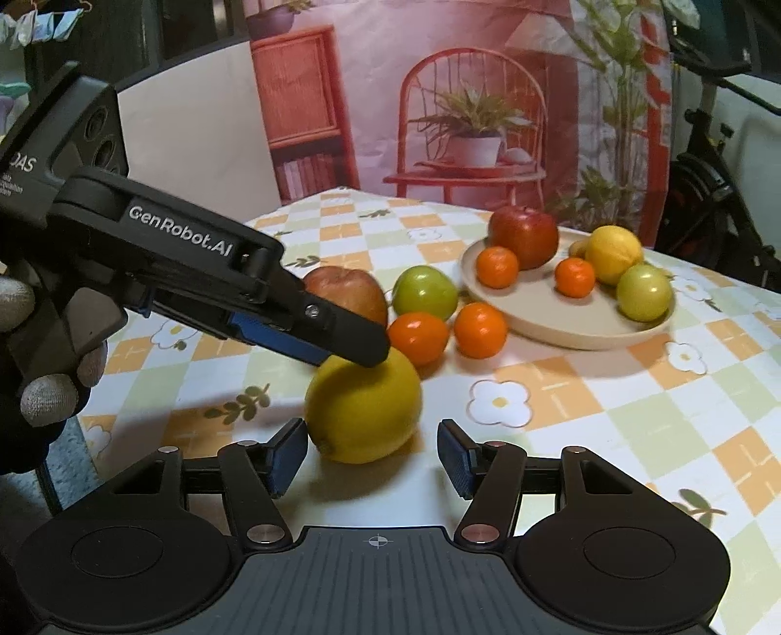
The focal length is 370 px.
> Which horizontal direction must the green apple at 644,292 itself travel to be centred in the picture?
left
> In this wrist-camera shot, is the green apple at 644,292 to the right or the left of the orange at 478,327?
right
> To sit in the horizontal centre of the image, should the dark red apple at 527,232 move right or left?
left
> Does the orange at 478,327 have a width above 2 centimetres? (Y/N)
Y.
